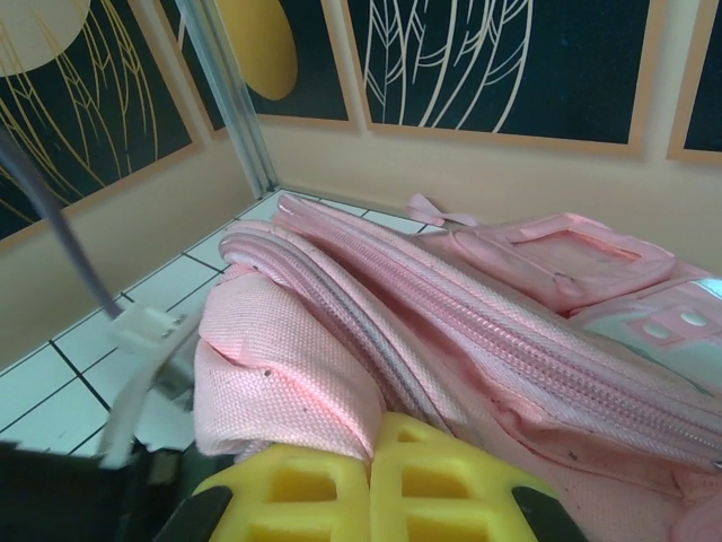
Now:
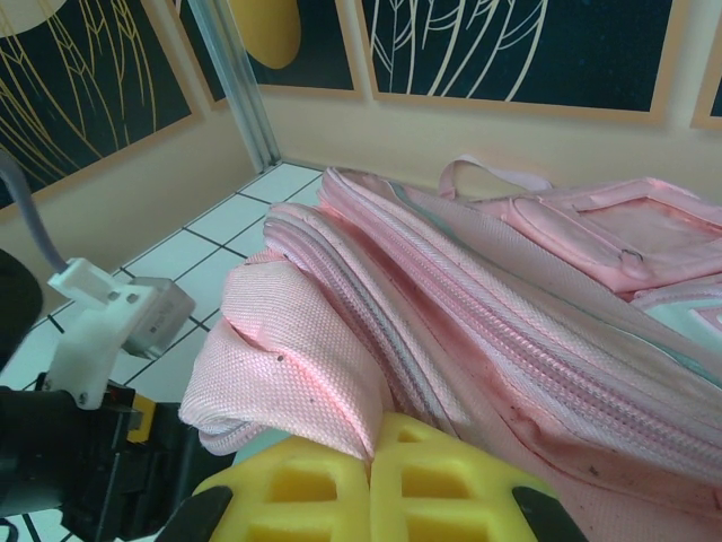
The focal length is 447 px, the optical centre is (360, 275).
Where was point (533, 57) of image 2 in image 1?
[517, 92]
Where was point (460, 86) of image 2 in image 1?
[450, 118]
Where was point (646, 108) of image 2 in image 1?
[624, 141]
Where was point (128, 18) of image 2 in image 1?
[132, 54]
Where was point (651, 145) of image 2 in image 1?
[631, 175]
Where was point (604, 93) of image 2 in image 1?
[584, 126]
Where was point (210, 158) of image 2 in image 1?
[210, 185]
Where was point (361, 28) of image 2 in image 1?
[355, 63]
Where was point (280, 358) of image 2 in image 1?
moved
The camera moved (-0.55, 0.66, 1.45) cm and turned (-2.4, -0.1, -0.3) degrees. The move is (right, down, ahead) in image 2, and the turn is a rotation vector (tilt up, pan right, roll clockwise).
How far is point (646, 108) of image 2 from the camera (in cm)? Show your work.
Same point in image 1: (624, 141)
Lens distortion: small
With the camera's turn undone = (624, 141) rotated by (2.4, 0.1, 0.3) degrees = (629, 122)
Disparity in x = 629 − 646 = -17 px
Pixels from centre = 629 − 360 = 269 px
Depth = (focal length × move right − pixels from centre × move ahead) ÷ disparity = (447 × (-0.55) − 269 × 1.45) ÷ (-17) = (-245.85 − 390.05) ÷ (-17) = -635.9 ÷ (-17) = 37.4 cm
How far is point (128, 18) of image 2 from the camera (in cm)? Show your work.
Same point in image 1: (132, 54)
Lens distortion: small
With the camera's turn undone = (132, 54) rotated by (2.4, 0.1, 0.3) degrees = (129, 29)
Disparity in y = 29 − 18 = 11 px
Pixels from centre = 29 − 275 = -246 px
Depth = (focal length × move down − pixels from centre × move ahead) ÷ disparity = (447 × 0.66 − (-246) × 1.45) ÷ 11 = (295.02 − (-356.7)) ÷ 11 = 651.72 ÷ 11 = 59.2 cm
